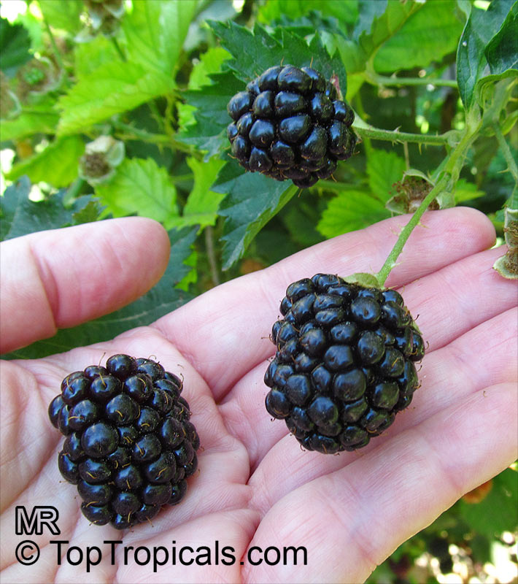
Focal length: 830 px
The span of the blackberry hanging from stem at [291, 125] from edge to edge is 0.028 metres.
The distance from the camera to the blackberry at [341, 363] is 0.165 metres.
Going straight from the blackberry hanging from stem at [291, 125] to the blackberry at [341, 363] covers 0.053 metres.
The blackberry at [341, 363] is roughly 0.029 metres across.
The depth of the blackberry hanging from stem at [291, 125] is 0.179 metres.
